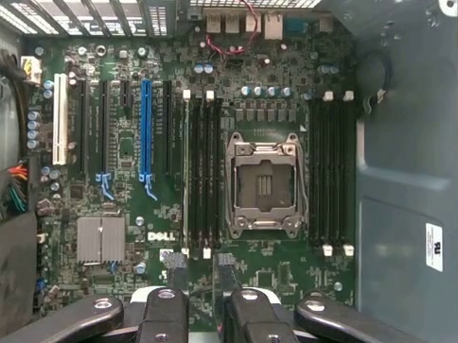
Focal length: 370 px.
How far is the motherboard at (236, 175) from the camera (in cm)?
36.2
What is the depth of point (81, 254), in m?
0.35
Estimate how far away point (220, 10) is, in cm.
33.9
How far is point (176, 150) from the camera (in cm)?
36.3
